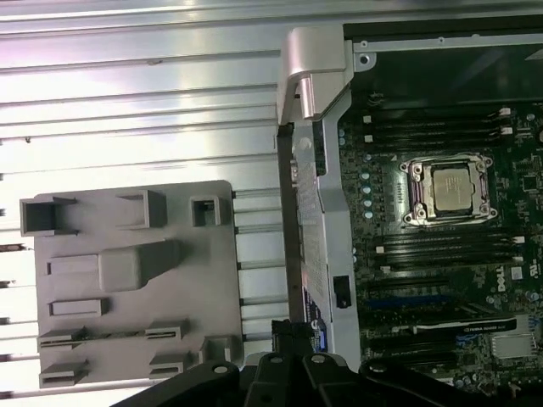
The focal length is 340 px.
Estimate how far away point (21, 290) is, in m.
0.367
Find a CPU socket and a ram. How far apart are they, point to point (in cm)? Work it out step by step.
CPU socket: pixel (450, 188), depth ≈ 35.4 cm
Ram: pixel (111, 333), depth ≈ 35.7 cm
Offset across the image ≈ 39.2 cm
Depth offset = 35.7 - 35.4 = 0.3 cm
Distance = √(offset across the image² + depth offset²) = √(39.2² + 0.3²) = 39.2 cm
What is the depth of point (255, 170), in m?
0.376
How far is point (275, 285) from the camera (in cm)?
37.1
